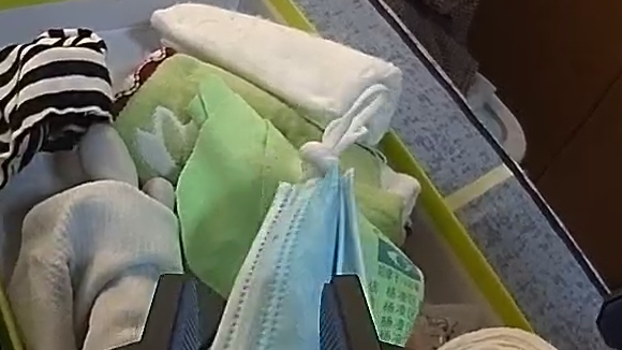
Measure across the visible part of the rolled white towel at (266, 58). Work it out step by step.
Physical size: about 10.6 cm
Edges: (152, 14), (394, 109)
Apparent size = sqrt((394 - 152)^2 + (109 - 14)^2) = 260 px
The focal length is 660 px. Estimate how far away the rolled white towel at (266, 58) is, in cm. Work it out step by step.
Distance from the camera = focal length * physical size / apparent size = 660 * 10.6 / 260 = 26.9 cm
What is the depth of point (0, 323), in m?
0.177
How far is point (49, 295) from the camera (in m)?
0.164
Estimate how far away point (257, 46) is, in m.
0.253
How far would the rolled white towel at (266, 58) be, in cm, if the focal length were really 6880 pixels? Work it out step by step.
Distance from the camera = focal length * physical size / apparent size = 6880 * 10.6 / 260 = 280.5 cm
